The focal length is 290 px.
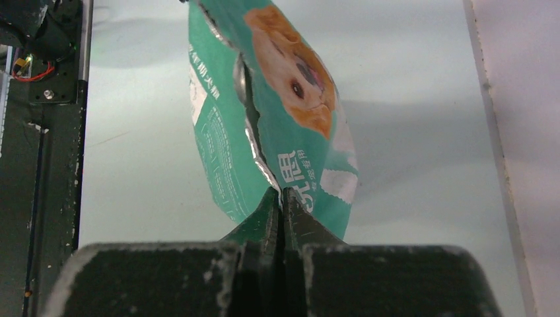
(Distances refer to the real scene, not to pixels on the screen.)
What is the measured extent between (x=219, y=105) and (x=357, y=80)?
1.246 feet

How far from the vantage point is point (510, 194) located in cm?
49.3

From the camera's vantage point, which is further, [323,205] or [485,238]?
[485,238]

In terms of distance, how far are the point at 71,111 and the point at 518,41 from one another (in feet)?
2.49

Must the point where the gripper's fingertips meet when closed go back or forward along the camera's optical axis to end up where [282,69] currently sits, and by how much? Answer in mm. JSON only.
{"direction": "forward", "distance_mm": 50}

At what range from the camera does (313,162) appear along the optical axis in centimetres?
18.8

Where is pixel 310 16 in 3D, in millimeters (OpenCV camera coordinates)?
(52, -266, 530)

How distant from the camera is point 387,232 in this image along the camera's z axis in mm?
465

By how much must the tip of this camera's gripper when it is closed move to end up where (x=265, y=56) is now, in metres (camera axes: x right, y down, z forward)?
(-0.010, -0.085, 0.038)

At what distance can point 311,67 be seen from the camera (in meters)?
0.23

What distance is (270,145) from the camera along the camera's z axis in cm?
15.5

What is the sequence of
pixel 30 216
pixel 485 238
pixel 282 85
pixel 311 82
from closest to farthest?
1. pixel 282 85
2. pixel 311 82
3. pixel 30 216
4. pixel 485 238

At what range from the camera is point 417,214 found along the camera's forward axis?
47.4 cm

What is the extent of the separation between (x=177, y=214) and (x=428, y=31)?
56.4 cm

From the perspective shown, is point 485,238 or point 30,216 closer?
point 30,216

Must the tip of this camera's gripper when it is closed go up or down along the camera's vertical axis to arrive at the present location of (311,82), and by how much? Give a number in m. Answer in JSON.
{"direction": "up", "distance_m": 0.078}

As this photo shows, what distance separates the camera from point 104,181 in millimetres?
453

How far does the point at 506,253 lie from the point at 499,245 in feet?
0.06

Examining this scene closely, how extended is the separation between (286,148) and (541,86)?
1.626 feet

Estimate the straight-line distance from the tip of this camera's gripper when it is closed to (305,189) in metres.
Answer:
0.03

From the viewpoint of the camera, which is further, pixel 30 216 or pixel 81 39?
pixel 81 39

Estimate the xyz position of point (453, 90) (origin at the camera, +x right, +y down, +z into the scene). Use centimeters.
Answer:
(31.6, -12.7, 52.1)

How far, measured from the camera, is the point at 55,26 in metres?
0.44

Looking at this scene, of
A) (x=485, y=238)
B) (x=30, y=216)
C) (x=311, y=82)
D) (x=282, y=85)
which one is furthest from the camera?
(x=485, y=238)

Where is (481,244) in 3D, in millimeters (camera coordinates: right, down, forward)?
(333, 143, 472)

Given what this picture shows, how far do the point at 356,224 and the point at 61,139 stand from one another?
0.50m

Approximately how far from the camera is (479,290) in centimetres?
3.1
